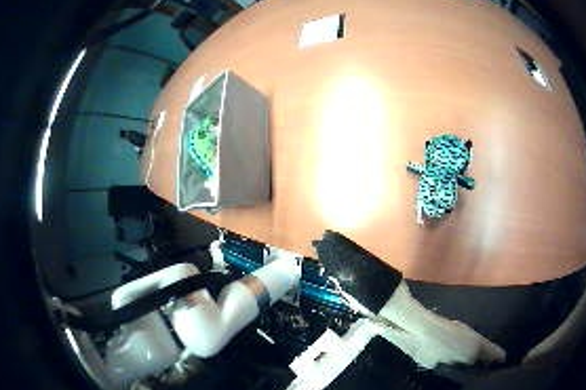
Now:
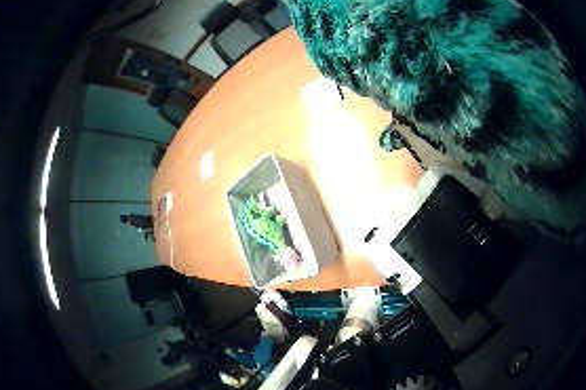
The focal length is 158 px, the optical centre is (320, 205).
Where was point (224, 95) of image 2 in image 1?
[237, 24]
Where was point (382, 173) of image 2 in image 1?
[346, 122]
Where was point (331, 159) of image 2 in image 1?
[299, 94]
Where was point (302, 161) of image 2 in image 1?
[271, 91]
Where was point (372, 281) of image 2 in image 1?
[293, 245]
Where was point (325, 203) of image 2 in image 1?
[274, 141]
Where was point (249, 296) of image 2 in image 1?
[213, 233]
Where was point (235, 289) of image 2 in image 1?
[202, 223]
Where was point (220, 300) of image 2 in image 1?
[187, 230]
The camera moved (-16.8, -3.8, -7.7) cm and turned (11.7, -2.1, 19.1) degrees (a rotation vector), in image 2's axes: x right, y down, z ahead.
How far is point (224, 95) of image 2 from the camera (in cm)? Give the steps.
Match in image 1: (237, 24)
Lens distortion: too large to triangulate
Depth by eye ≈ 82.1 cm
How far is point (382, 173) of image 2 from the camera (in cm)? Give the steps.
Match in image 1: (346, 122)
Lens distortion: too large to triangulate
Depth by eye ≈ 44.7 cm
